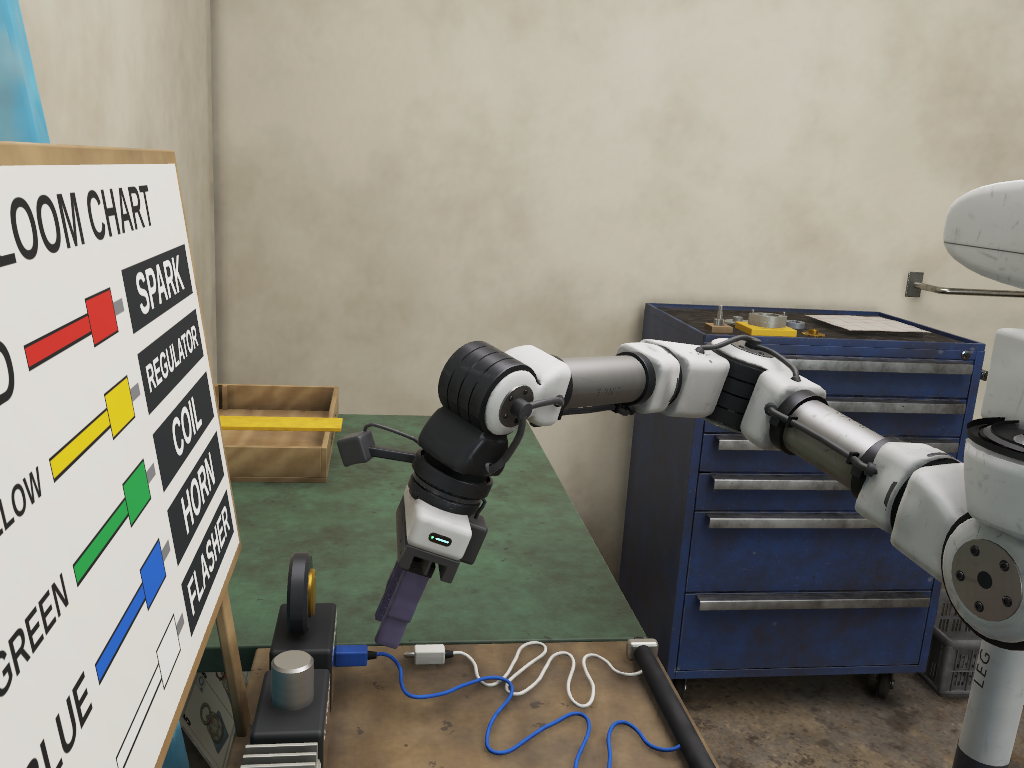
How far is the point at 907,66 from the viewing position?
7.662 feet

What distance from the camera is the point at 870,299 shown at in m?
2.479

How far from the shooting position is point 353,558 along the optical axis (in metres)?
1.027

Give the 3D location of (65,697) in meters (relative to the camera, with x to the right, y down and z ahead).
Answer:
(-0.180, 0.126, 0.358)

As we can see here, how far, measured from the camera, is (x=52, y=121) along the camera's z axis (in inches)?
43.45

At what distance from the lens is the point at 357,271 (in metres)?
2.265

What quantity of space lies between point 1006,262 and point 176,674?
0.693 meters

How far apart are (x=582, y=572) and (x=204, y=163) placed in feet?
4.865

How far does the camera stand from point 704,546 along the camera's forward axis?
2072mm

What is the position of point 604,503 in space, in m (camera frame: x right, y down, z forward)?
(0.261, 0.338, 2.516)

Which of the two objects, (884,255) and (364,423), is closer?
(364,423)

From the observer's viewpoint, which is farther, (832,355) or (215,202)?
(215,202)

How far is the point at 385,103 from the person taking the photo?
7.142 feet

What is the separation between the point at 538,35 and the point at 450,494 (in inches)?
68.79

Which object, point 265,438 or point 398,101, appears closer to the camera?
point 265,438

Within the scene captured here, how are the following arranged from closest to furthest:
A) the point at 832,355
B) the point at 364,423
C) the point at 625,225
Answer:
the point at 364,423 < the point at 832,355 < the point at 625,225

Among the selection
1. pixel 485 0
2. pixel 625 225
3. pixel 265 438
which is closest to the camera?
pixel 265 438

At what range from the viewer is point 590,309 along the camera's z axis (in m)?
2.374

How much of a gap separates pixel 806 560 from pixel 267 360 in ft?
4.670

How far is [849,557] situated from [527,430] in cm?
101.8

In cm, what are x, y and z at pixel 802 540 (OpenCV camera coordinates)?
(68.7, 37.0, 210.4)

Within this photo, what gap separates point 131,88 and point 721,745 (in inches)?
73.39

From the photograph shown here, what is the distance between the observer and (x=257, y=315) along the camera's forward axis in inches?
88.83
